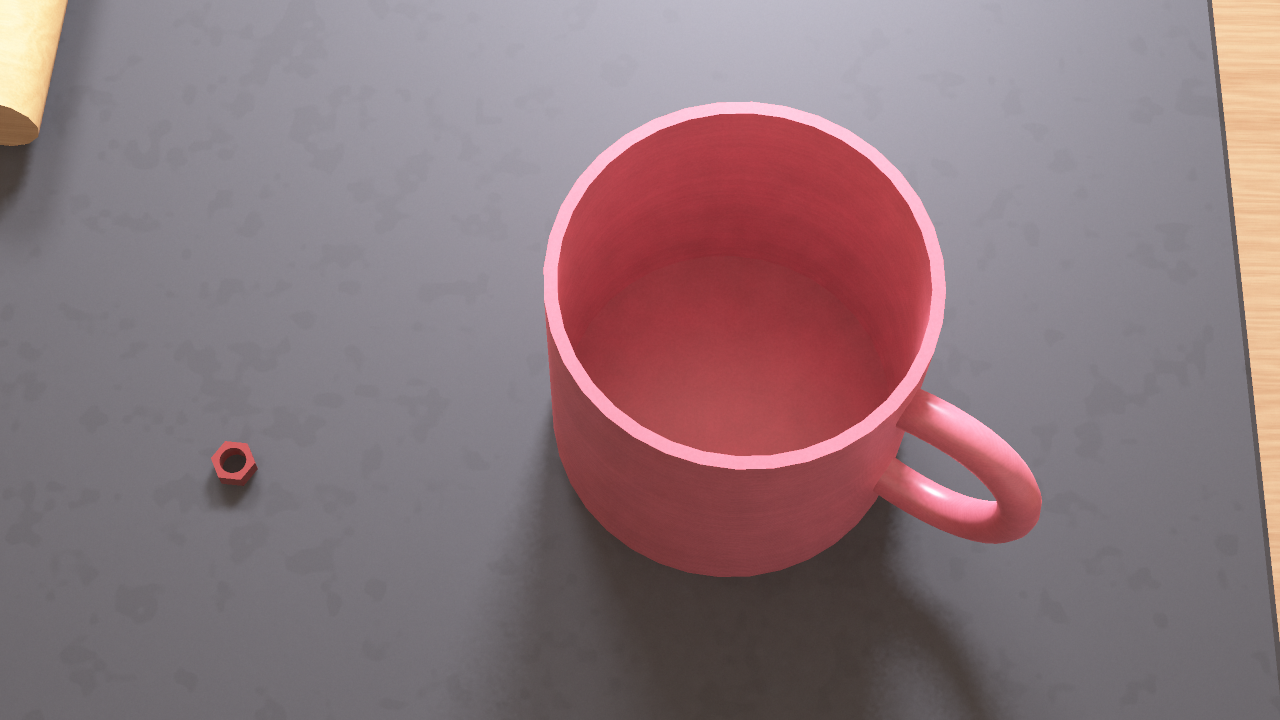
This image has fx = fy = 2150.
Operator: How far is the nut at <228, 452> from where the picture was taken?
Options: 3.6 inches | 6.5 inches | 11.7 inches | 21.2 inches
Robot: 21.2 inches
Operator: What's the depth of the mug at <755, 345> in this frame?
Options: 59.7 inches | 35.9 inches | 21.6 inches
Robot: 21.6 inches
Operator: In three-dimensional space, how far apart are the nut at <228, 452> and the mug at <755, 345>?
Options: 1.2 inches | 5.3 inches | 2.6 inches
Robot: 5.3 inches
Operator: How far away from the viewer does the surface at <1099, 53> sit?
Options: 39.5 inches | 23.1 inches
Robot: 23.1 inches
Operator: Estimate the real-world distance between the surface at <935, 64> and the surface at <851, 406>.
Options: 2.1 inches | 4.1 inches | 8.2 inches | 1.0 inches
Robot: 4.1 inches
Operator: how far away is the surface at <789, 678> from the camera in this shot
Options: 31.1 inches | 20.5 inches
Robot: 20.5 inches
